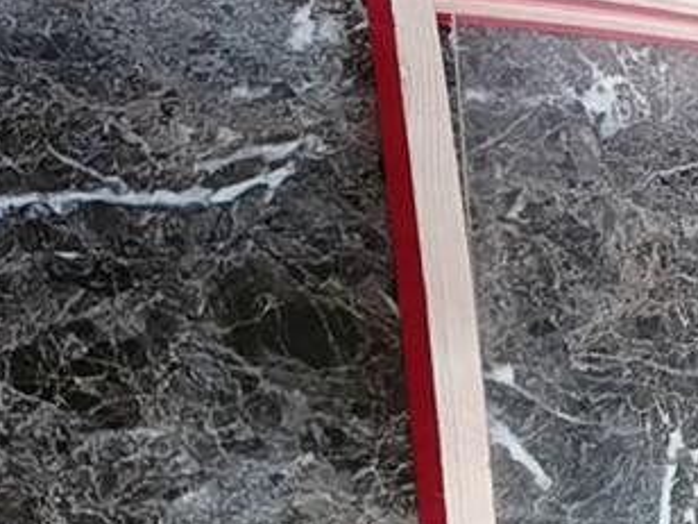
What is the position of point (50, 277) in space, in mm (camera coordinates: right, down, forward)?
(-82, 5, 205)

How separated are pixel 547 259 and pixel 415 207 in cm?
6.3

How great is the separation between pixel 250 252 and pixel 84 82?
0.070 m

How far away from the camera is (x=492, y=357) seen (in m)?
0.245

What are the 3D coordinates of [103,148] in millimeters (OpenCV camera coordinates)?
(-71, -32, 215)

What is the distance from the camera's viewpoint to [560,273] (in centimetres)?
25.8

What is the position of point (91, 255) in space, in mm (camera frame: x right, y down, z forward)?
(-72, -1, 210)

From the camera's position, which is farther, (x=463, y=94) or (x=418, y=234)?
(x=463, y=94)

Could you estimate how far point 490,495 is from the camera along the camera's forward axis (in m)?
0.217

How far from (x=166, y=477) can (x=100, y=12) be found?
0.139 meters

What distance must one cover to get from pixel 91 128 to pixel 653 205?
0.200 meters

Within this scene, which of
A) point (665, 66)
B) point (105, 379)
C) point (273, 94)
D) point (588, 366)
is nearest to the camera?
point (105, 379)

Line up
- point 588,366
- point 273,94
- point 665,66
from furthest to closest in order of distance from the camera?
point 665,66
point 588,366
point 273,94

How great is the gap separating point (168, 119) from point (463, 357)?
110 millimetres

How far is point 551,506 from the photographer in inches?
9.58

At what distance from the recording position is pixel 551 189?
26.2 centimetres

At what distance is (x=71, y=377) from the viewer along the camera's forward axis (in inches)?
7.98

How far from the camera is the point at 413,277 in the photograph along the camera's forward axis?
0.226 metres

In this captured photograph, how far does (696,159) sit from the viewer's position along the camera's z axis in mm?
289

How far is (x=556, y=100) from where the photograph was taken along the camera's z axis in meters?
0.269

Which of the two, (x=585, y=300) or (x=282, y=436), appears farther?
(x=585, y=300)

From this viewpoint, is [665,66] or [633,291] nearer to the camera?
[633,291]

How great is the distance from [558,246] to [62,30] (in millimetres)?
176
